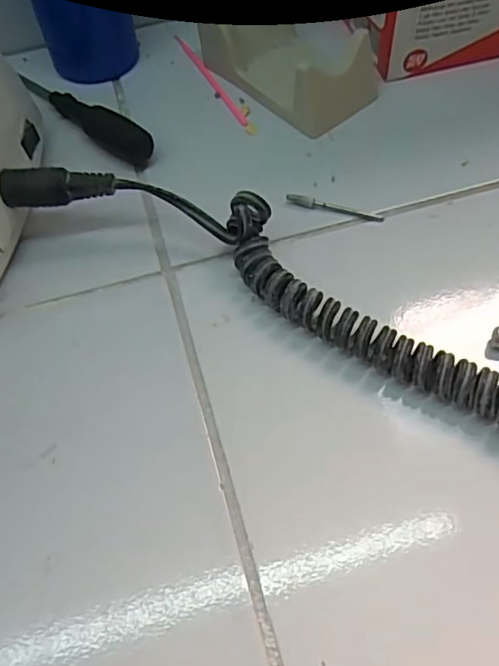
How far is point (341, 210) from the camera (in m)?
0.258
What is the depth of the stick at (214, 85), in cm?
31.7
